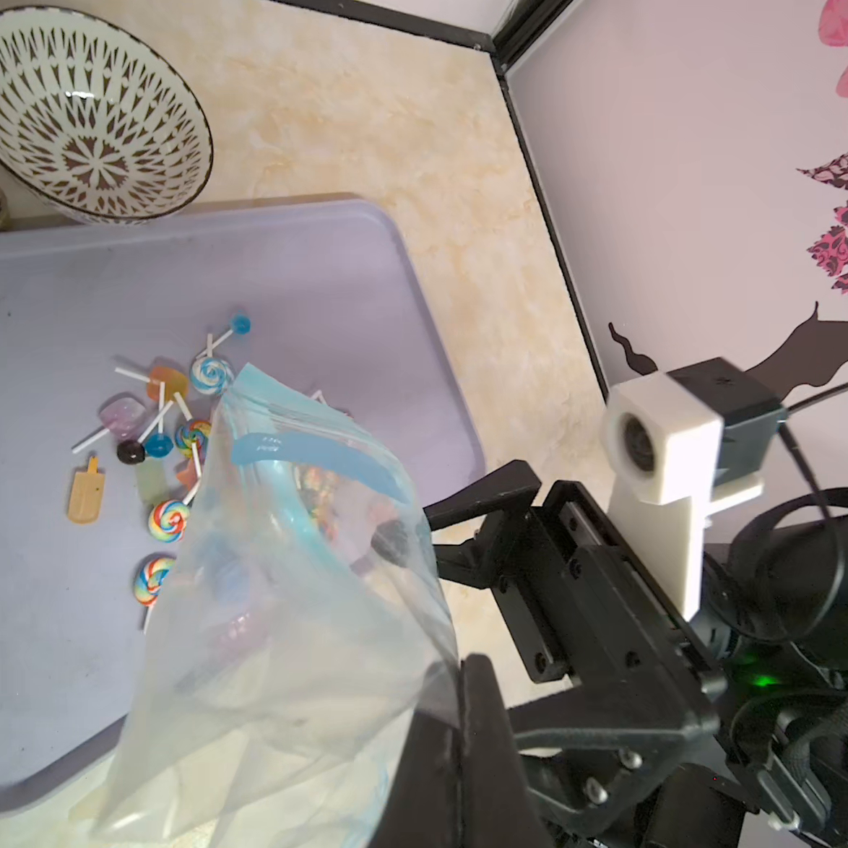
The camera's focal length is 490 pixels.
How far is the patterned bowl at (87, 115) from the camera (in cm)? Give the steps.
Real size ≈ 10.7 cm
Edges: (24, 184), (142, 42)
Apparent size = √((142 − 24)² + (184 − 42)²) = 185 px
Distance from the camera = focal length × real size / apparent size = 490 × 10.7 / 185 = 28.3 cm
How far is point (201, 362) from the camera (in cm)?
32.8
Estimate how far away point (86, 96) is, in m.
0.295
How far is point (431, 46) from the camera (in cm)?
53.9
